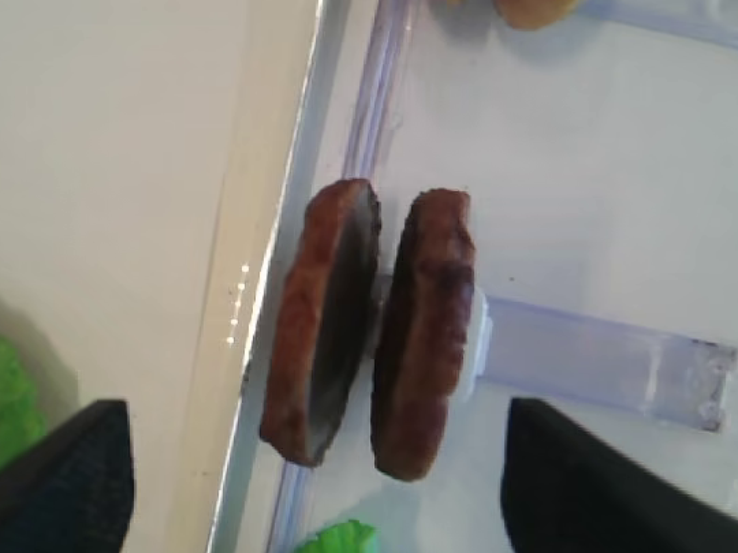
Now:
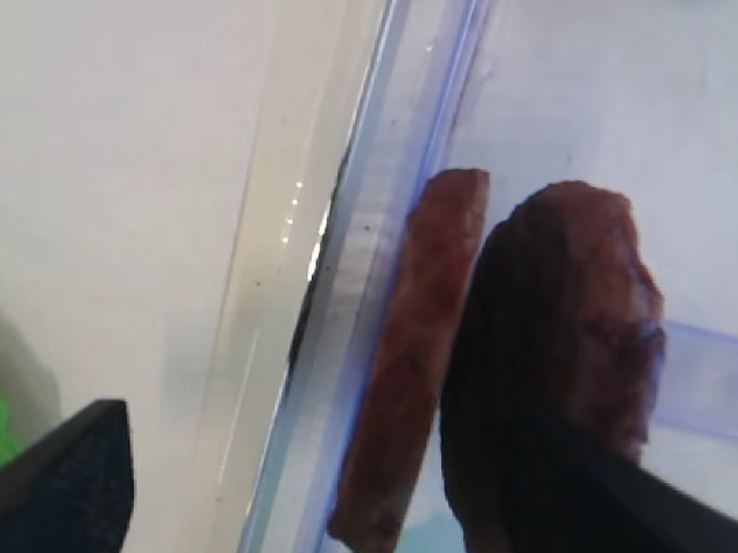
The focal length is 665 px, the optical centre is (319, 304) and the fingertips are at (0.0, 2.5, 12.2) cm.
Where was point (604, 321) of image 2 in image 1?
[429, 263]
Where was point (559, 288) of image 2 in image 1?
[413, 253]
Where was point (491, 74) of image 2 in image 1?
[399, 125]
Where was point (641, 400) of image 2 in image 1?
[456, 313]
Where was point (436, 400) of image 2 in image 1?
[319, 320]
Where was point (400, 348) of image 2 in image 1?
[295, 287]
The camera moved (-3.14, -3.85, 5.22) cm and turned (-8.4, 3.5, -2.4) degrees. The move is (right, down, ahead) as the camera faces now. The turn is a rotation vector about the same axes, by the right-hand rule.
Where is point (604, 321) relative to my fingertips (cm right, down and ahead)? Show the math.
Match in image 1: (429, 263)
Lens distortion: small
Without the rotation = (429, 263) rotated by (8.4, -3.5, 2.4) degrees = (393, 168)
Disparity in x = 393 − 604 = -211 px
Pixels from centre = 393 − 319 = 74 px
Depth = (focal length × move right − pixels from centre × move ahead) ÷ disparity = (665 × (-3.14) − 74 × 5.22) ÷ (-211) = (-2088.1 − 386.28) ÷ (-211) = -2474.38 ÷ (-211) = 11.7 cm
Right of the camera = (x − centre x) × depth ÷ focal length = (604 − 319) × 11.7 ÷ 665 = 5.0 cm
Down from the camera = (y − centre y) × depth ÷ focal length = (321 − 304) × 11.7 ÷ 665 = 0.3 cm
Offset = (right, down, depth) − fingertips = (5.0, 0.3, 11.7) − (0.0, 2.5, 12.2) = (5.0, -2.2, -0.5) cm
Between the fingers? no
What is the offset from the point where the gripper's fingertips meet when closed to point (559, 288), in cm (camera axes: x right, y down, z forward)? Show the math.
Match in image 1: (413, 253)
Lens distortion: small
Without the rotation = (413, 253) rotated by (8.4, -3.5, 2.4) degrees = (378, 157)
Disparity in x = 378 − 559 = -181 px
Pixels from centre = 378 − 319 = 59 px
Depth = (focal length × move right − pixels from centre × move ahead) ÷ disparity = (665 × (-3.14) − 59 × 5.22) ÷ (-181) = (-2088.1 − 307.98) ÷ (-181) = -2396.08 ÷ (-181) = 13.2 cm
Right of the camera = (x − centre x) × depth ÷ focal length = (559 − 319) × 13.2 ÷ 665 = 4.8 cm
Down from the camera = (y − centre y) × depth ÷ focal length = (288 − 304) × 13.2 ÷ 665 = -0.3 cm
Offset = (right, down, depth) − fingertips = (4.8, -0.3, 13.2) − (0.0, 2.5, 12.2) = (4.8, -2.8, 1.0) cm
Between the fingers? no
